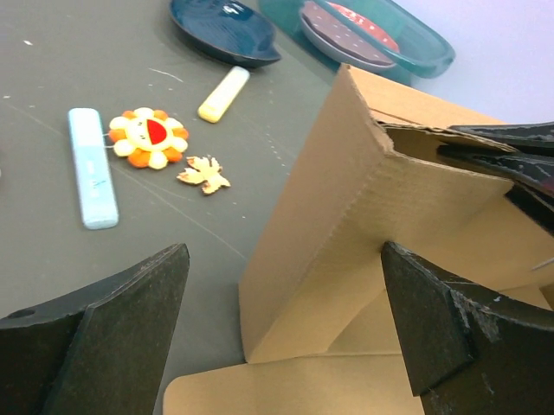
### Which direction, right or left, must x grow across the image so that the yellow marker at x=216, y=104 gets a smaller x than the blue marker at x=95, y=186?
left

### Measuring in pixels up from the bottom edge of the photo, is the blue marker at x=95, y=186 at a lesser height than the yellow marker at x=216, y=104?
yes

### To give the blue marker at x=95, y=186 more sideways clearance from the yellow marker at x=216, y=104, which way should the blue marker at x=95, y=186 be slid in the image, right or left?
left

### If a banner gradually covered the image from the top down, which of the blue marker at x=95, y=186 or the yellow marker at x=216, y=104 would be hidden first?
the yellow marker

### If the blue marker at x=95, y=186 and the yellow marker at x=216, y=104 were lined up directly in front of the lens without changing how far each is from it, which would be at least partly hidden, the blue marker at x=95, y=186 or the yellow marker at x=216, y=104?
the yellow marker

